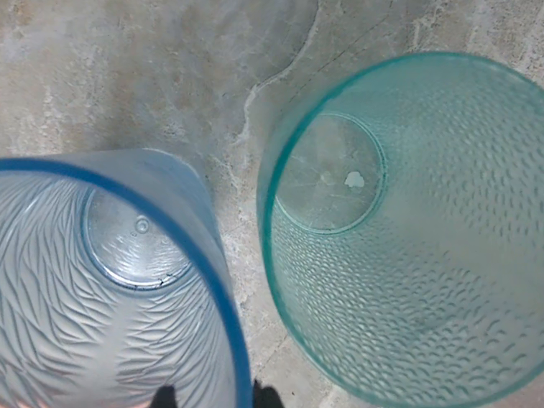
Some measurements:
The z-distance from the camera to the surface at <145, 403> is 139 mm.
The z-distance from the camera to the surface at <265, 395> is 96 mm.
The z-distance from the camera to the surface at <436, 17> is 230 mm.
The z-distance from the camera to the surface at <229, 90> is 221 mm.
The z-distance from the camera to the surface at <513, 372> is 131 mm.
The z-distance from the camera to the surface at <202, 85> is 219 mm.
